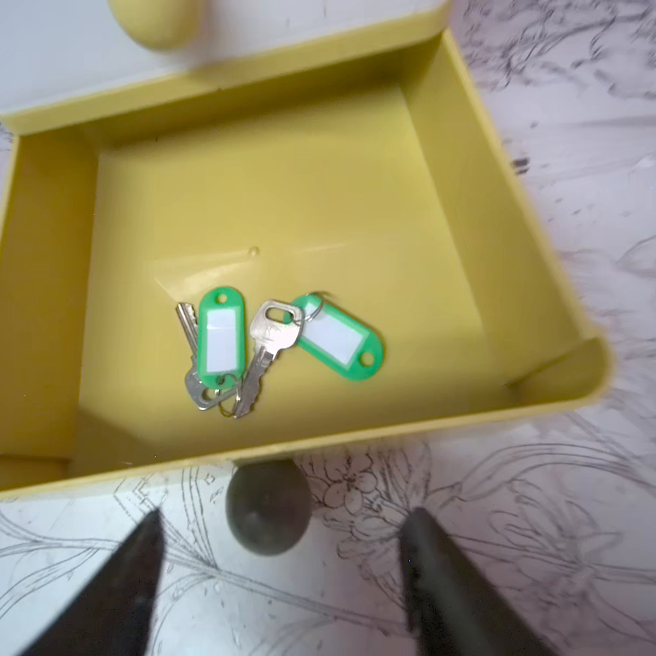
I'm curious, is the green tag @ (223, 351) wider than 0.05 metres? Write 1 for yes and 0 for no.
0
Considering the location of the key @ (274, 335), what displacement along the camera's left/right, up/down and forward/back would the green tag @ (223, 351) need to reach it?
right by 0.023 metres; up by 0.007 metres; forward by 0.000 metres
